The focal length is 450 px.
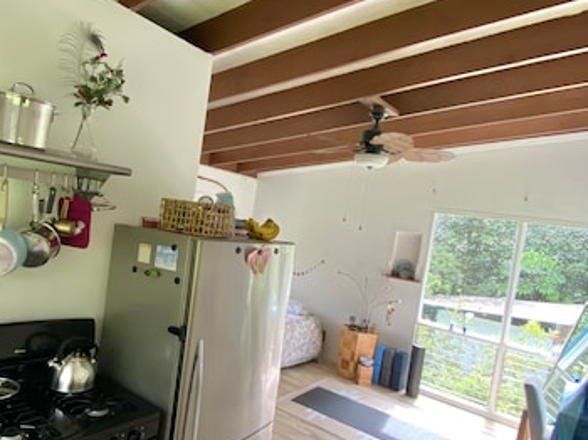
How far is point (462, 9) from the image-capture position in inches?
89.2

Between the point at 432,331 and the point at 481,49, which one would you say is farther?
the point at 432,331

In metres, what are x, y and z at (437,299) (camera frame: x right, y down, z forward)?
(1.64, 0.94, 5.45)

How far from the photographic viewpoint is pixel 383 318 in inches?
226

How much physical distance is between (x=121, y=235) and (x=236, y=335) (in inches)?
28.9

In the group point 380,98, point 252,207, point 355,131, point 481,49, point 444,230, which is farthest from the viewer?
point 252,207

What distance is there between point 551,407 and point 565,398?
1.08m

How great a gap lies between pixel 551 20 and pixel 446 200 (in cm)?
301

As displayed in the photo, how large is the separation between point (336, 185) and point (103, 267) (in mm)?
4496

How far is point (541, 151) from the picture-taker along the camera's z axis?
4.88 metres

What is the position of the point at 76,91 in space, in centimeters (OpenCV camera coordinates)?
(-98, -57, 194)

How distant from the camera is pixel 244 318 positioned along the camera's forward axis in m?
2.07

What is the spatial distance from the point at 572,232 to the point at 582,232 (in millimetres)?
80

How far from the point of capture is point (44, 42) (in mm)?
1814

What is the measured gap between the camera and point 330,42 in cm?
274

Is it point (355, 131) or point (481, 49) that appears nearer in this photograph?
point (481, 49)

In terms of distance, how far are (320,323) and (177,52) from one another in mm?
4555

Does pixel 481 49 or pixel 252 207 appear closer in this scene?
pixel 481 49

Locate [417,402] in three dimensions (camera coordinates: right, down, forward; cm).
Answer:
(132, 201, 505)

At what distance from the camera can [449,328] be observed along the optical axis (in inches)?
211

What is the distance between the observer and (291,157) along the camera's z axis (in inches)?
238

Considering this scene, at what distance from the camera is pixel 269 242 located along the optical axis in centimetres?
225

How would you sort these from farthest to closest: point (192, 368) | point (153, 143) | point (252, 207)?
point (252, 207)
point (153, 143)
point (192, 368)
